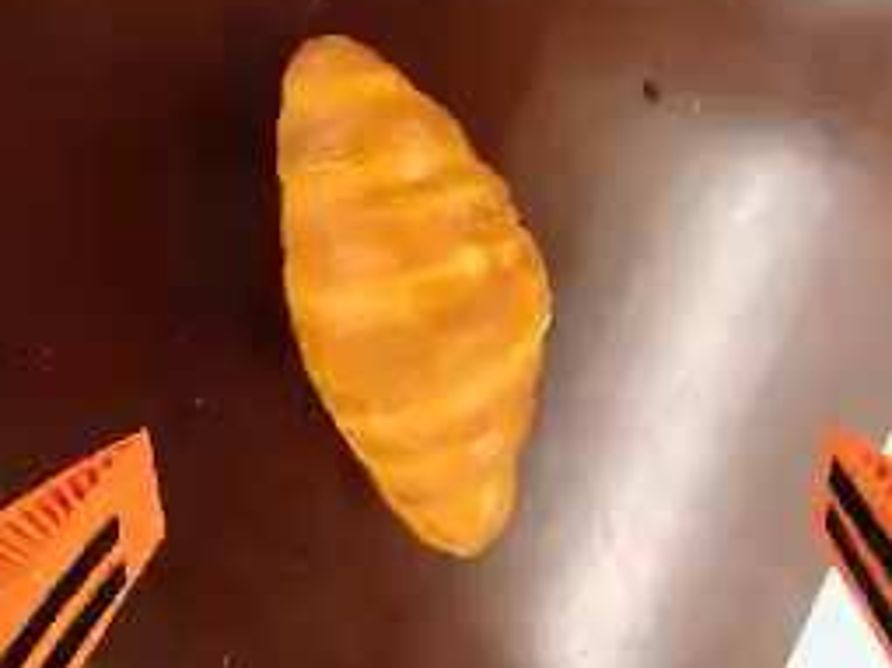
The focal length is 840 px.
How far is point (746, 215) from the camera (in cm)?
28.1
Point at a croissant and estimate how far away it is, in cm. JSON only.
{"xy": [414, 264], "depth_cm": 19.8}
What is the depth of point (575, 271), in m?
0.261
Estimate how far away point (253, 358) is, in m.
0.230
